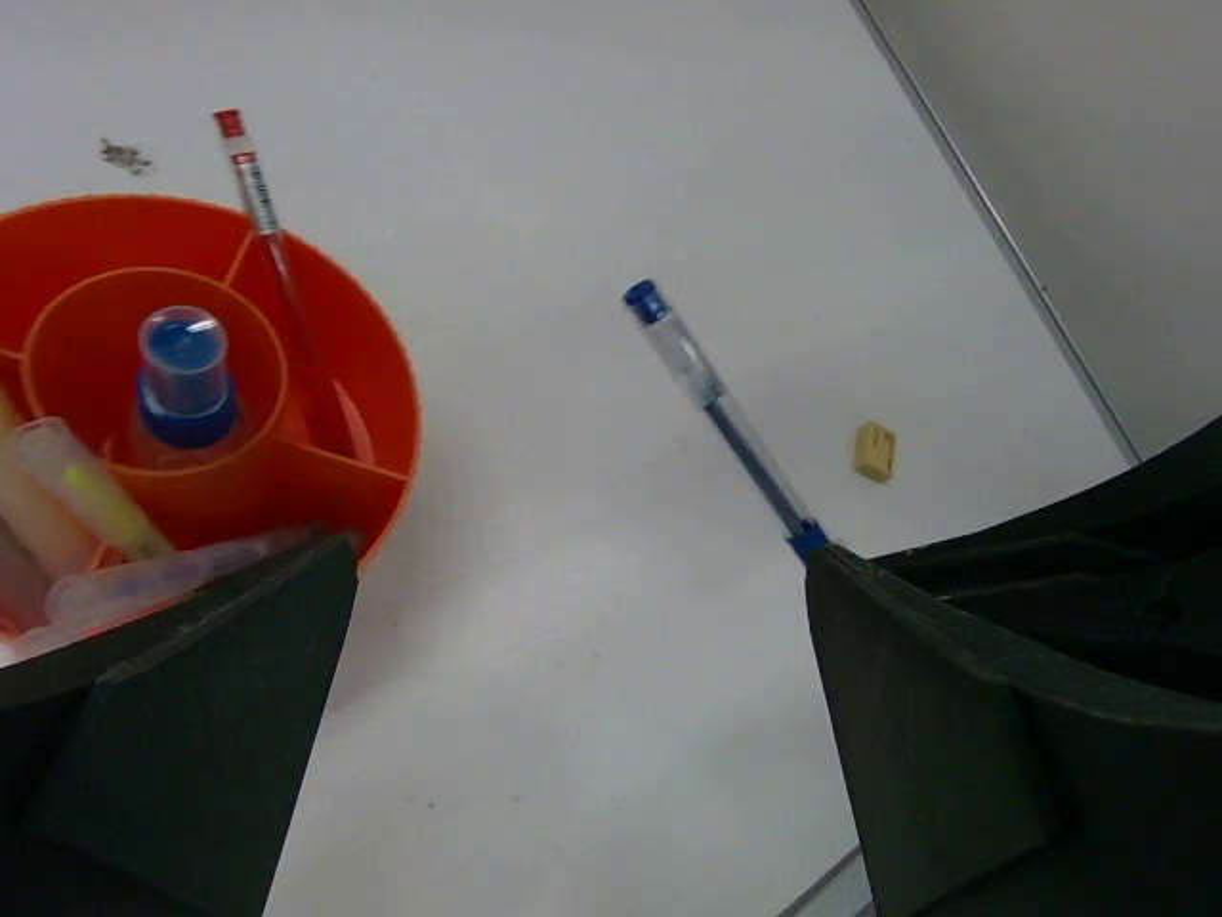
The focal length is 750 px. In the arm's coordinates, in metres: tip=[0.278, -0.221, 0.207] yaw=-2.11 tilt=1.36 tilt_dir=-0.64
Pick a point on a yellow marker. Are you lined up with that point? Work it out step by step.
Yellow marker: pixel (86, 501)
Where the gripper would land if lowered vertically: (387, 692)
Error right in the image ≈ -0.098 m
Error up in the image ≈ 0.020 m
Image right, in the arm's axes = (cos(yaw), sin(yaw)) = (cos(-2.11), sin(-2.11)) = (-0.513, -0.858)
Image up, in the arm's axes = (-sin(yaw), cos(yaw)) = (0.858, -0.513)
Move = error right × image right + error up × image up = -0.098 × (-0.513, -0.858) + 0.020 × (0.858, -0.513) = (0.067, 0.074) m
New position = tip + move = (0.278, -0.221) + (0.067, 0.074) = (0.345, -0.147) m
Length of the move = √(0.067² + 0.074²) = 0.100 m
Lined up (within 0.02 m)? 0.100 ≥ 0.02, so no
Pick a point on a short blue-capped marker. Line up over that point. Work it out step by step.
Short blue-capped marker: pixel (186, 373)
Where the gripper would land if lowered vertically: (387, 692)
Error right in the image ≈ -0.080 m
Error up in the image ≈ 0.038 m
Image right, in the arm's axes = (cos(yaw), sin(yaw)) = (cos(-2.11), sin(-2.11)) = (-0.513, -0.858)
Image up, in the arm's axes = (-sin(yaw), cos(yaw)) = (0.858, -0.513)
Move = error right × image right + error up × image up = -0.080 × (-0.513, -0.858) + 0.038 × (0.858, -0.513) = (0.074, 0.049) m
New position = tip + move = (0.278, -0.221) + (0.074, 0.049) = (0.352, -0.172) m
Length of the move = √(0.074² + 0.049²) = 0.089 m
Lined up before the move (within 0.02 m)? 0.089 ≥ 0.02, so no
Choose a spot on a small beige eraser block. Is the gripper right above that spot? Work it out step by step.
Small beige eraser block: pixel (875, 451)
Where the gripper would land if lowered vertically: (387, 692)
Error right in the image ≈ 0.270 m
Error up in the image ≈ 0.162 m
Image right, in the arm's axes = (cos(yaw), sin(yaw)) = (cos(-2.11), sin(-2.11)) = (-0.513, -0.858)
Image up, in the arm's axes = (-sin(yaw), cos(yaw)) = (0.858, -0.513)
Move = error right × image right + error up × image up = 0.270 × (-0.513, -0.858) + 0.162 × (0.858, -0.513) = (0.000, -0.315) m
New position = tip + move = (0.278, -0.221) + (0.000, -0.315) = (0.278, -0.536) m
Length of the move = √(0.000² + (-0.315)²) = 0.315 m
Lined up (within 0.02 m)? 0.315 ≥ 0.02, so no
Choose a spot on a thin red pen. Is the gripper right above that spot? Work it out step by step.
Thin red pen: pixel (268, 220)
Where the gripper would land if lowered vertically: (387, 692)
Error right in the image ≈ -0.077 m
Error up in the image ≈ 0.127 m
Image right, in the arm's axes = (cos(yaw), sin(yaw)) = (cos(-2.11), sin(-2.11)) = (-0.513, -0.858)
Image up, in the arm's axes = (-sin(yaw), cos(yaw)) = (0.858, -0.513)
Move = error right × image right + error up × image up = -0.077 × (-0.513, -0.858) + 0.127 × (0.858, -0.513) = (0.148, 0.001) m
New position = tip + move = (0.278, -0.221) + (0.148, 0.001) = (0.426, -0.220) m
Length of the move = √(0.148² + 0.001²) = 0.148 m
Lined up (within 0.02 m)? 0.148 ≥ 0.02, so no
